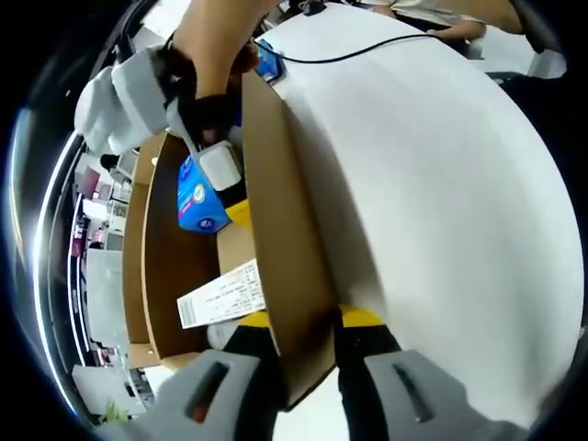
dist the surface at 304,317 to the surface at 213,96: 5.4 inches
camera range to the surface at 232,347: 2.6 inches
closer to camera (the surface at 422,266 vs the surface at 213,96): the surface at 213,96
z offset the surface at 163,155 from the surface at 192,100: 4.1 inches
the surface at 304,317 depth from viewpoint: 3.7 inches
